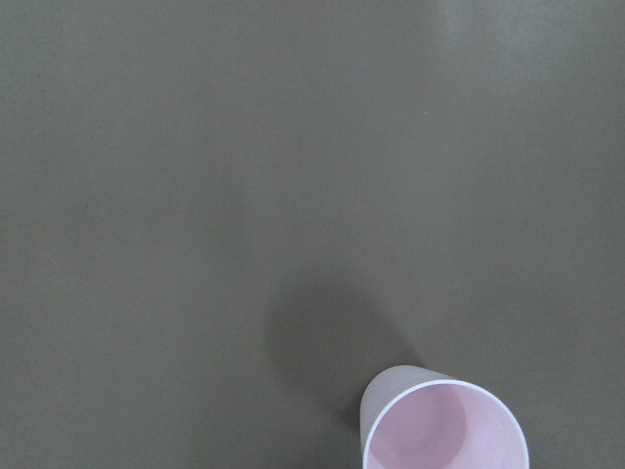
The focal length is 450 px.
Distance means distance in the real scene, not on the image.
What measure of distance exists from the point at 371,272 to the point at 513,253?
9.6 cm

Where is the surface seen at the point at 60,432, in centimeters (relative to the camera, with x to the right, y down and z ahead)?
(-15.8, 12.2, 28.3)

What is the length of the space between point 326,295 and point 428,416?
10.0 cm

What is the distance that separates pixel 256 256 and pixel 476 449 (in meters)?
0.177

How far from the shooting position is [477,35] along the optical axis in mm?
311

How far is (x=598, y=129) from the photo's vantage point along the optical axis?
12.21 inches

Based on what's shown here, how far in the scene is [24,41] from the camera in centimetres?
29.7

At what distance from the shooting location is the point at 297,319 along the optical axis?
293mm

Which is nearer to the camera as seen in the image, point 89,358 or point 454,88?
point 89,358

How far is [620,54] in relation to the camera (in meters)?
0.315

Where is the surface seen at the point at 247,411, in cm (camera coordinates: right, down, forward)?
(-4.1, 11.1, 28.8)

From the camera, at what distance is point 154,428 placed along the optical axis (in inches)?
11.22

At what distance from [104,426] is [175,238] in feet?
0.411

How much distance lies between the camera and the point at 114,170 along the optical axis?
0.294 meters

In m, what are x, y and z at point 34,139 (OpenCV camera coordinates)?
(-0.180, -0.064, 0.294)

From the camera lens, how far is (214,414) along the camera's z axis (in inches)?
11.30

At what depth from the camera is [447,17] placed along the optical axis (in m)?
0.311

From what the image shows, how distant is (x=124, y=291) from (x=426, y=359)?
0.652ft

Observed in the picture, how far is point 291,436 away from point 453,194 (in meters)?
0.188
